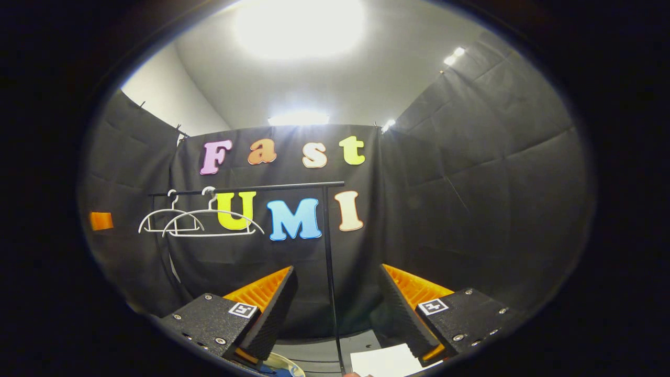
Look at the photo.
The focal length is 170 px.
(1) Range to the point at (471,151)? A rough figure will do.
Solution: About 44 cm.
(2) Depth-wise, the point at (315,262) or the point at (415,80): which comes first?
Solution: The point at (315,262).
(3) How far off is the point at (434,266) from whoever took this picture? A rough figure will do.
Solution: About 57 cm.
